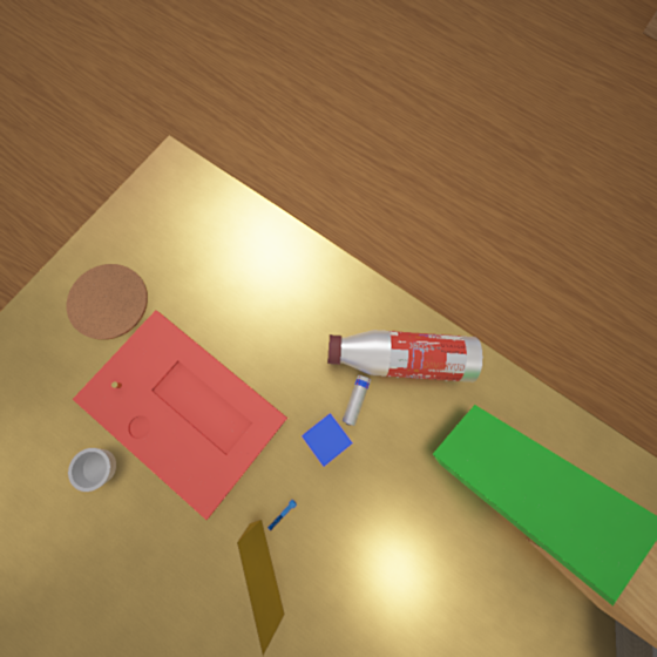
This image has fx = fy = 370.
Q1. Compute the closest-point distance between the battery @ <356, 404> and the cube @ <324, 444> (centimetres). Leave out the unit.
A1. 0.5

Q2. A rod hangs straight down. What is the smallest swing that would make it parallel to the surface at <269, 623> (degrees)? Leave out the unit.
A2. 13

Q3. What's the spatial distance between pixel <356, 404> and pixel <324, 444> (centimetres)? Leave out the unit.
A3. 5.3

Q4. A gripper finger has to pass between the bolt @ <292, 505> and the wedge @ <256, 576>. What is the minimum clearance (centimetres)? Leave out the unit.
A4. 0.5

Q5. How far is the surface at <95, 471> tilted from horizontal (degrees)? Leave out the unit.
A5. 0

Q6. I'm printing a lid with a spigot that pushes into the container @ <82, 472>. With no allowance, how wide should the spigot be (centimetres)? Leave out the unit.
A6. 3.3

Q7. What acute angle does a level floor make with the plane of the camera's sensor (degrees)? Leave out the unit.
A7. 13

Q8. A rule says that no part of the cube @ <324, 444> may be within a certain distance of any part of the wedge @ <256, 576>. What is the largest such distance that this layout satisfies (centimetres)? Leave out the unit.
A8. 8.0

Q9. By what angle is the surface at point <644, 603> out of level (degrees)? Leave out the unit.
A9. 0

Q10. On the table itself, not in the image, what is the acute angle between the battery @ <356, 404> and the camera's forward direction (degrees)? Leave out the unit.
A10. 16

